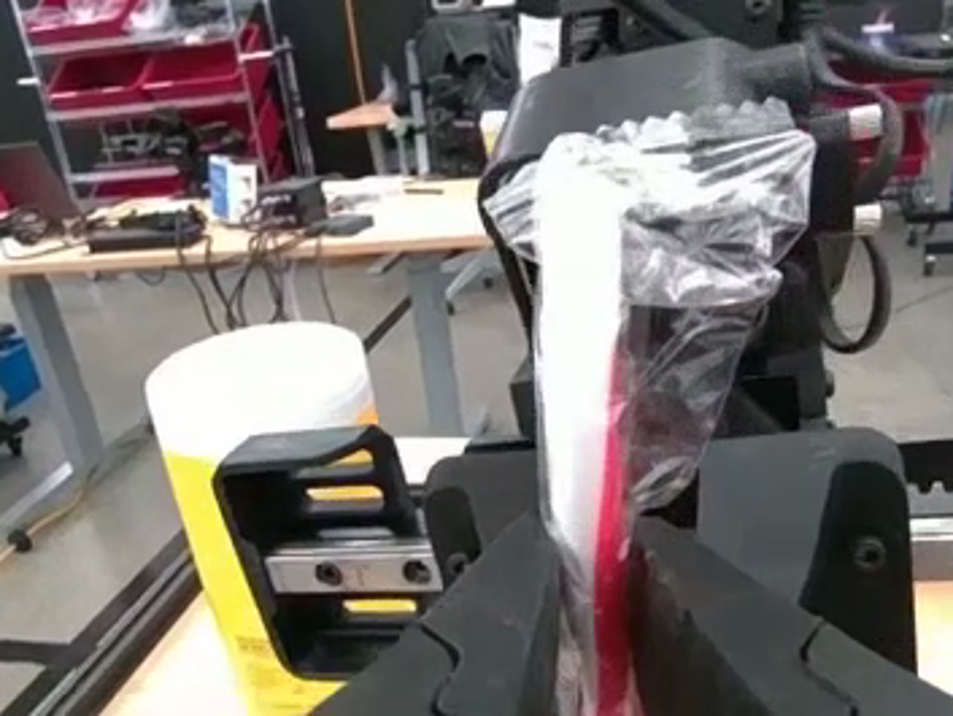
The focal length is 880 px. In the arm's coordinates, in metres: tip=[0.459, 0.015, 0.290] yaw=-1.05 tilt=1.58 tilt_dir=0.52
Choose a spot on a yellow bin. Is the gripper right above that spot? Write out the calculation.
Yellow bin: pixel (271, 376)
Where the gripper would land: (595, 563)
Offset right in the picture ≈ -0.131 m
Offset up in the picture ≈ 0.301 m
Picture right, in the arm's axes = (cos(yaw), sin(yaw)) = (cos(-1.05), sin(-1.05)) = (0.498, -0.867)
Picture up, in the arm's axes = (-sin(yaw), cos(yaw)) = (0.867, 0.498)
Move = offset right × picture right + offset up × picture up = -0.131 × (0.498, -0.867) + 0.301 × (0.867, 0.498) = (0.196, 0.263) m
Target = tip + move = (0.459, 0.015) + (0.196, 0.263) = (0.655, 0.278) m
Length of the move = √(0.196² + 0.263²) = 0.328 m
Lined up (within 0.02 m)? 0.328 ≥ 0.02, so no
